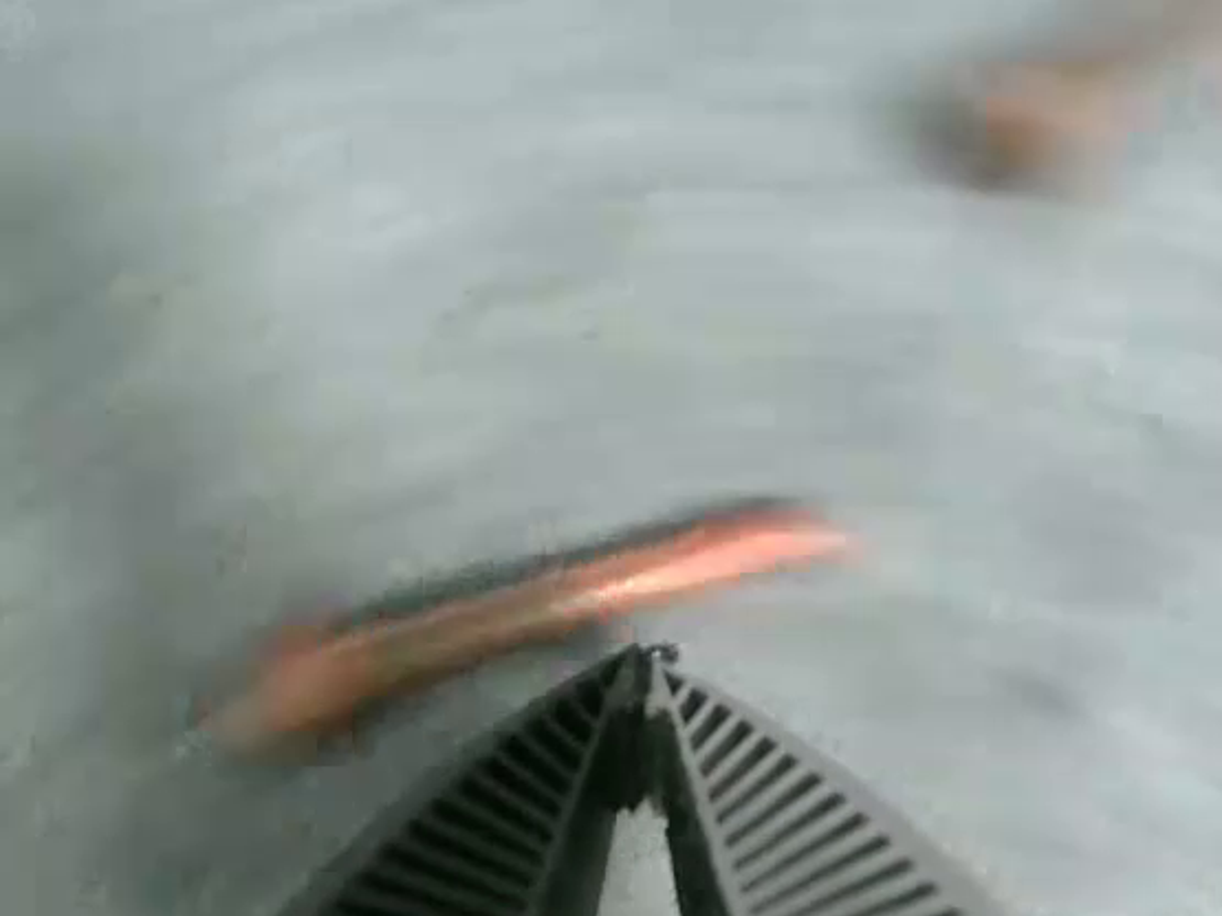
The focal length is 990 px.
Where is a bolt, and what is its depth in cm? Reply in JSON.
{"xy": [529, 622], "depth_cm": 13.4}
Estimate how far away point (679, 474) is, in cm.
13.6
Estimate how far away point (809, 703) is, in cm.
13.2
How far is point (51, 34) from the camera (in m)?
0.15
